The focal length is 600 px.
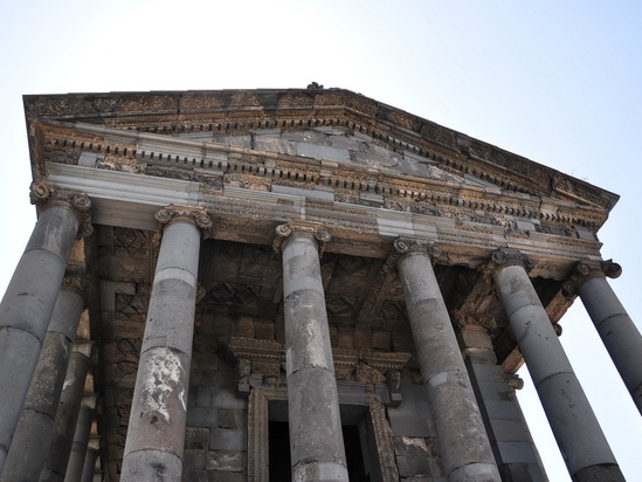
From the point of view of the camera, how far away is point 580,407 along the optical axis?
32.9ft

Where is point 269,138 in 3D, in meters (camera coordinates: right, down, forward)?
(-1.16, -2.30, 13.37)

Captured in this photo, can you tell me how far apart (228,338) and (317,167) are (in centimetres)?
442

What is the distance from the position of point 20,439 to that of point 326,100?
31.0ft

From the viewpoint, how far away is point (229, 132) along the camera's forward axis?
1321cm

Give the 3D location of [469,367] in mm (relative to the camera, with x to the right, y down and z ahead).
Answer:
(3415, 2917, 13699)

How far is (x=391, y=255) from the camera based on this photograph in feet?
39.7

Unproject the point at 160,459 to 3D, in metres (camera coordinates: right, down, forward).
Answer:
(-1.98, 2.70, 7.36)

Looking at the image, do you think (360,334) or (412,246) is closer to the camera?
(412,246)

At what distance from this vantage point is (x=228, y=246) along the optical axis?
13.1 metres

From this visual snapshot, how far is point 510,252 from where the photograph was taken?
12519mm

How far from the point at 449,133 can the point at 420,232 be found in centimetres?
332

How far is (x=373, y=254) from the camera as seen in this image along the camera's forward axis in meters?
12.4

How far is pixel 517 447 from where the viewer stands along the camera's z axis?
12.4 meters

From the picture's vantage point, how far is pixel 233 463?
11819 mm

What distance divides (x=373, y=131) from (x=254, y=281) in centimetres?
463

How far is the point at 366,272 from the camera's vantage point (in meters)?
13.8

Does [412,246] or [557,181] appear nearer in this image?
[412,246]

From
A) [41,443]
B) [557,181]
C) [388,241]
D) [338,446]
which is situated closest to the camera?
[338,446]

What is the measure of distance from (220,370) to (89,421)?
3572mm

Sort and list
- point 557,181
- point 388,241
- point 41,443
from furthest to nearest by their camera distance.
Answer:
point 557,181
point 388,241
point 41,443

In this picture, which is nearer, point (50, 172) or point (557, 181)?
point (50, 172)

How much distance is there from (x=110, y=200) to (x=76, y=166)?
96 centimetres
